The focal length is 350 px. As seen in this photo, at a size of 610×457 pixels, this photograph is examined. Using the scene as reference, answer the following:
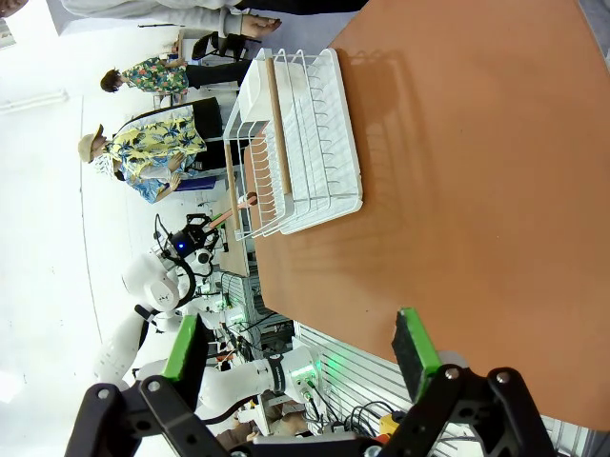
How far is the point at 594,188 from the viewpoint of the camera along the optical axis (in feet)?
0.745

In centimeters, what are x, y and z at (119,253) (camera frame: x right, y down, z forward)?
(-212.7, 21.1, 355.4)

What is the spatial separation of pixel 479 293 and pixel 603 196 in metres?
0.194

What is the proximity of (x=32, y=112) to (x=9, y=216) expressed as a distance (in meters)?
1.327

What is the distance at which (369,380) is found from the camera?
790 millimetres

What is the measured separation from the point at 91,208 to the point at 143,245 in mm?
765

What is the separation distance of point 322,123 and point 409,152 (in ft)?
0.899

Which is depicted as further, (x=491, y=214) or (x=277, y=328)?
(x=277, y=328)

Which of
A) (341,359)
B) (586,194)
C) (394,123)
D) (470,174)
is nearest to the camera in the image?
(586,194)

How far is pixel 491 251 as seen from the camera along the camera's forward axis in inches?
13.92

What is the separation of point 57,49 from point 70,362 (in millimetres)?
3580

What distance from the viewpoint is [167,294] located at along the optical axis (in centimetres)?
88.3

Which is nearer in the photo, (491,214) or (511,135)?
(511,135)

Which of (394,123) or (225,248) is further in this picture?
(225,248)

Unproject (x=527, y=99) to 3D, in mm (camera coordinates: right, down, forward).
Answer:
(225, -138, 280)

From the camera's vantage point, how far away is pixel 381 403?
732 millimetres

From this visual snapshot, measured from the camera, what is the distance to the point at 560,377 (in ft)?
0.862

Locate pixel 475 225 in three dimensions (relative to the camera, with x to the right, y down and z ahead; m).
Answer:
(0.200, -0.012, 0.374)

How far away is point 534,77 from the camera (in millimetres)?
265

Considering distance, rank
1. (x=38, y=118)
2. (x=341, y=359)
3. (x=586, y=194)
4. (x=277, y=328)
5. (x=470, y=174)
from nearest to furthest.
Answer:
(x=586, y=194)
(x=470, y=174)
(x=341, y=359)
(x=277, y=328)
(x=38, y=118)

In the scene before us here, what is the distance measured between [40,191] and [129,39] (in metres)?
2.034

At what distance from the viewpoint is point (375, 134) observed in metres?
0.544

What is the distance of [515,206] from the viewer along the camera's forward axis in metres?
0.317
